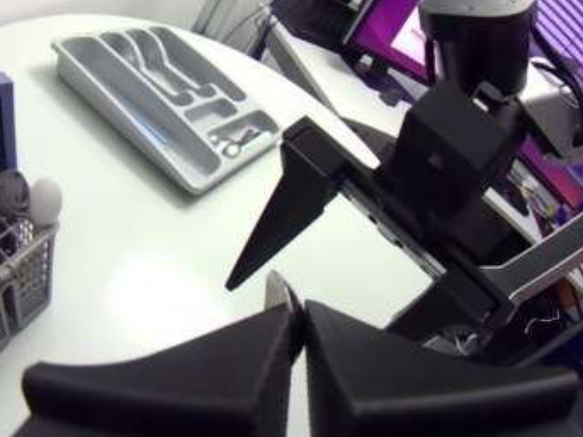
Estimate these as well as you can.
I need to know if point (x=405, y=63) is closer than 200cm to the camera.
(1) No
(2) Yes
2
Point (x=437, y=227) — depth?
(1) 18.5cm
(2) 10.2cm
1
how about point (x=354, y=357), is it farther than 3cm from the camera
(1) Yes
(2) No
1
